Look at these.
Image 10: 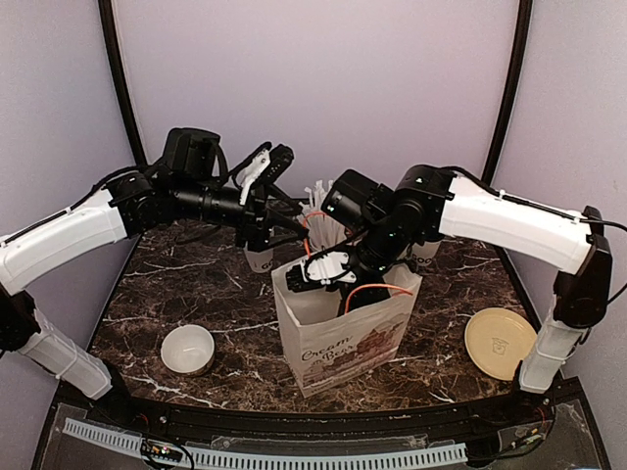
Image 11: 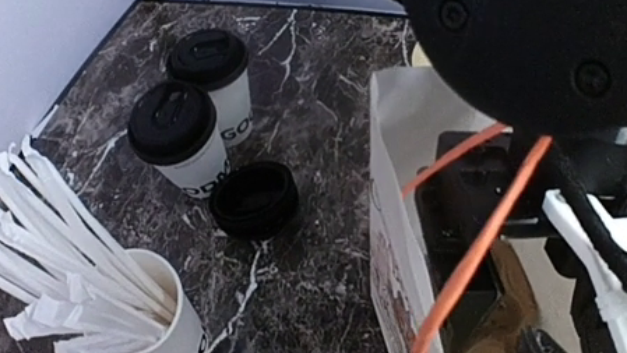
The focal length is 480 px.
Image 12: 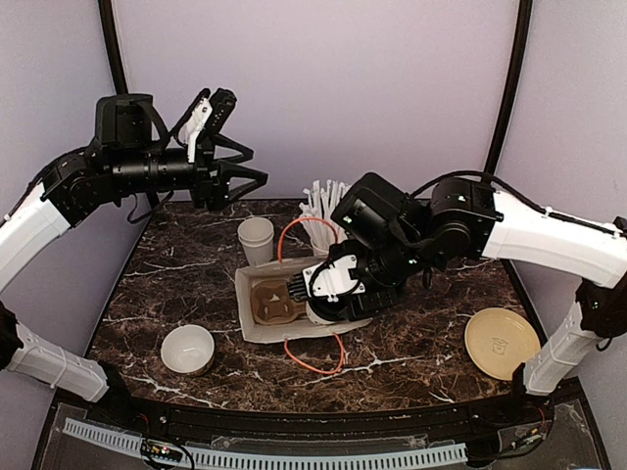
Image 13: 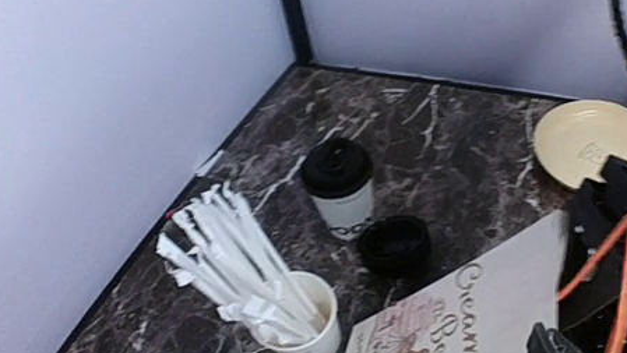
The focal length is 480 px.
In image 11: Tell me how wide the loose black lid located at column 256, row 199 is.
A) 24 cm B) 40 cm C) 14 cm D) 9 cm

D)

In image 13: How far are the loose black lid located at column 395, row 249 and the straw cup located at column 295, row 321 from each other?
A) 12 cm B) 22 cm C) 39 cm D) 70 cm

B)

